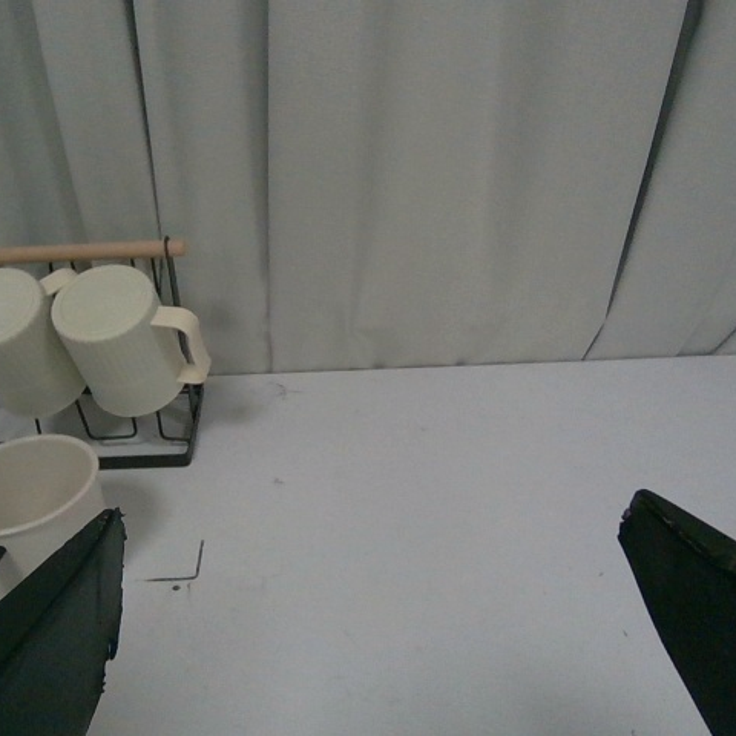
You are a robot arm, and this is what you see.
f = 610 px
Question: In this picture, the cup at pixel <117, 330> is left of the gripper or right? Tell me briefly.
Answer: Left, as far as I can tell.

Question: In this picture, the small white mug at pixel <28, 494> is left of the gripper or right? Tell me briefly.
Answer: Left, as far as I can tell.

Question: Along the direction of approach, how far does the small white mug at pixel <28, 494> lie ahead of the tips? In m, please. Tell me briefly.
Answer: Roughly 0.253 m ahead of the tips.

Question: Estimate how much forward motion is left before the fingertips come level with the cup at pixel <117, 330>. In m, please. Tell me briefly.
Answer: Roughly 0.304 m ahead of the tips.

